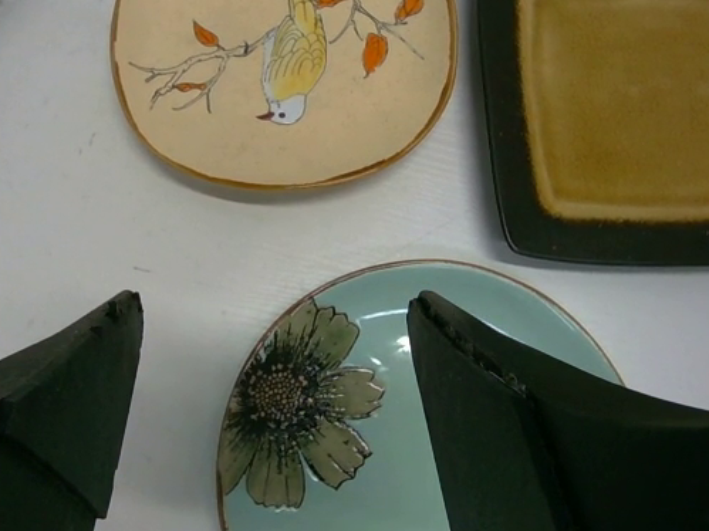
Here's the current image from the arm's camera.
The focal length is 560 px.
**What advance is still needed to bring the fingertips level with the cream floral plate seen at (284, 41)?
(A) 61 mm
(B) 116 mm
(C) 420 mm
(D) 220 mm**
D

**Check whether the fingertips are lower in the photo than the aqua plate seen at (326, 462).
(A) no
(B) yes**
A

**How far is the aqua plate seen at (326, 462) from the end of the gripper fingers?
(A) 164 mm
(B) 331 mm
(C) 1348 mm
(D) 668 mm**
A

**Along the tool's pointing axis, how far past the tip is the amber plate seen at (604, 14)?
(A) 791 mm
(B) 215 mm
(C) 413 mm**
B

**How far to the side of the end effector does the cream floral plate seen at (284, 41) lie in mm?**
Right: 6 mm

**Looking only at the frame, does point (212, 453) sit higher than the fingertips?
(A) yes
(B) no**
B

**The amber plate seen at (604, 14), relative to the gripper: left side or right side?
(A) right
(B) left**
A

